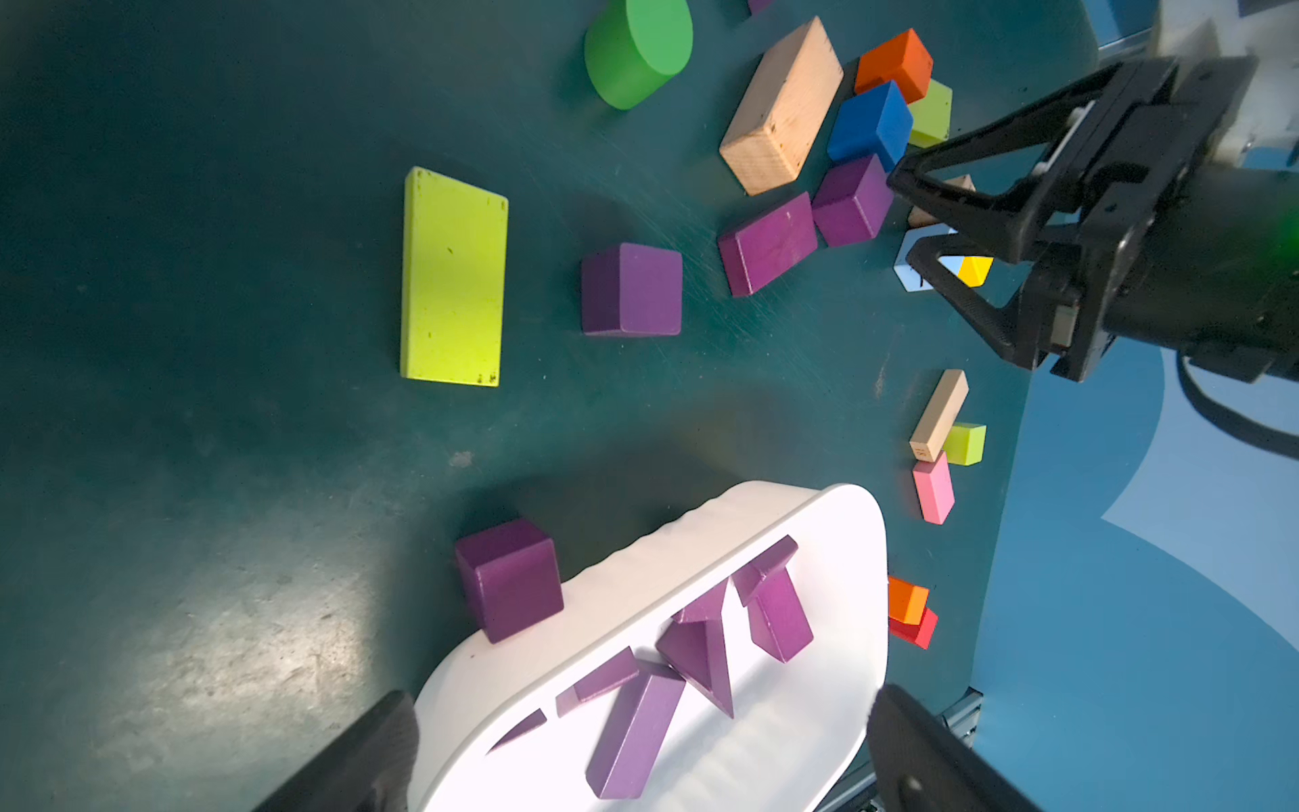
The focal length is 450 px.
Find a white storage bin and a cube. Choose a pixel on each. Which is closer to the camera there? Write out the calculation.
White storage bin: at (808, 702), depth ≈ 28.0 cm
Cube: at (510, 580), depth ≈ 15.8 cm
Comparison: 15.8 < 28.0
Closer to the camera: cube
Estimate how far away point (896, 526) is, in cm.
38.4
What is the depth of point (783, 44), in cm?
20.8
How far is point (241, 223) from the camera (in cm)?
12.6
